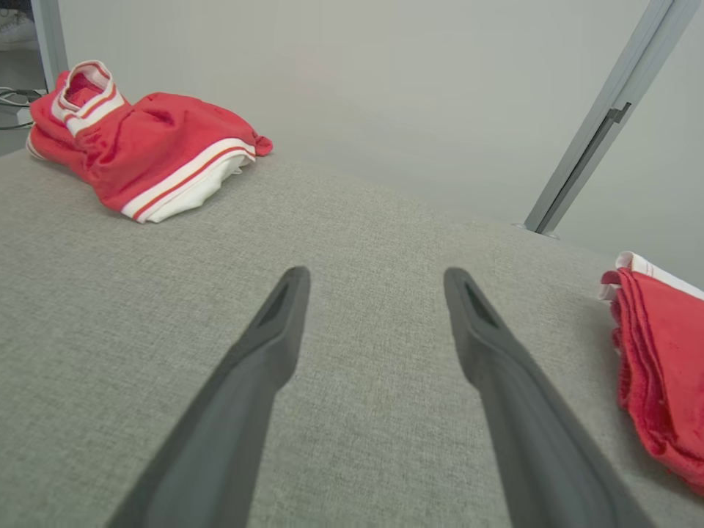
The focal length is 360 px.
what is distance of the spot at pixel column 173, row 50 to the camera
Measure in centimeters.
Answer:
Somewhere near 67.2 centimeters.
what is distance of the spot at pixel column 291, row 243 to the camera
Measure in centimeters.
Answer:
Somewhere near 27.7 centimeters.
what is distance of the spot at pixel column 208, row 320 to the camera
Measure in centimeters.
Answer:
Somewhere near 21.1 centimeters.
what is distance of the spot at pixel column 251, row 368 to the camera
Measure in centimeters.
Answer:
Somewhere near 7.4 centimeters.
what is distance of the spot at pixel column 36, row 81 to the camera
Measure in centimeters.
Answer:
Somewhere near 130.4 centimeters.
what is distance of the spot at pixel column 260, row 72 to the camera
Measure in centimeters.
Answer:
Somewhere near 65.3 centimeters.
